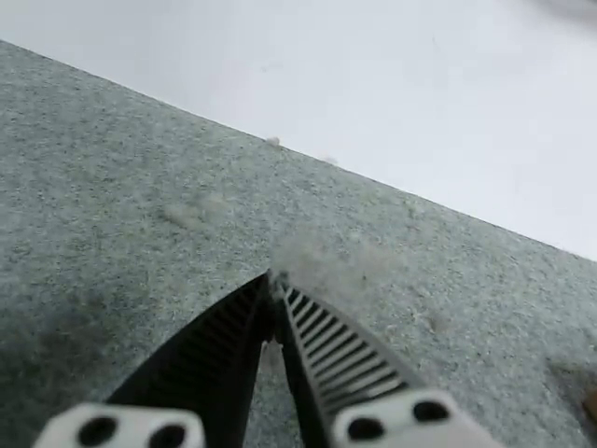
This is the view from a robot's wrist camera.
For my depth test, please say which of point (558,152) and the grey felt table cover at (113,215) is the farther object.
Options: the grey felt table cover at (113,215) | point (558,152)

point (558,152)

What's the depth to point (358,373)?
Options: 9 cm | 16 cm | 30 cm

9 cm

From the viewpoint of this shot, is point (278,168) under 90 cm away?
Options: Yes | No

Yes

